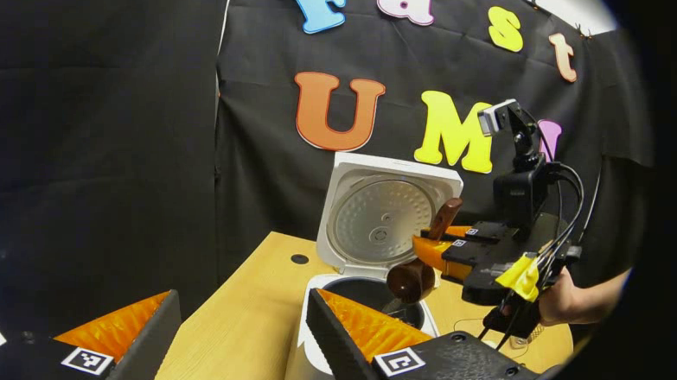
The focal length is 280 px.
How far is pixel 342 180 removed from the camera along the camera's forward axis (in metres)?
0.413

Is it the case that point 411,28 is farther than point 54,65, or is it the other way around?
point 411,28

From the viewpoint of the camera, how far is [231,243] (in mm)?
994

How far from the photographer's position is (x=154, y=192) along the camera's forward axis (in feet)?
2.178

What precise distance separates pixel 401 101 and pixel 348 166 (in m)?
0.615

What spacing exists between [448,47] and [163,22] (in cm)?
94.8

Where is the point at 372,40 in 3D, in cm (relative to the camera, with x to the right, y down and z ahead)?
(15.8, -57.8, 83.5)

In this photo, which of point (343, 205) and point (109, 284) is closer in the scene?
point (343, 205)

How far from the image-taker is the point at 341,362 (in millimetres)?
97

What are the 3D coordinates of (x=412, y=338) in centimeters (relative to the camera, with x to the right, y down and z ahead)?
(3.8, 7.1, 10.1)

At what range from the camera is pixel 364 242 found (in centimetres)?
47.8

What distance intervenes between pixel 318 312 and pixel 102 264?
0.724 metres

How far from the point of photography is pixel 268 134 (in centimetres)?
89.5

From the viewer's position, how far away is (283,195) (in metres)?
0.949

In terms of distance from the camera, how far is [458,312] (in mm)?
599

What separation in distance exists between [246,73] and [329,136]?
1.240 feet

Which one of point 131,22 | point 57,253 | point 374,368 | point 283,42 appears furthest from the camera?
point 283,42
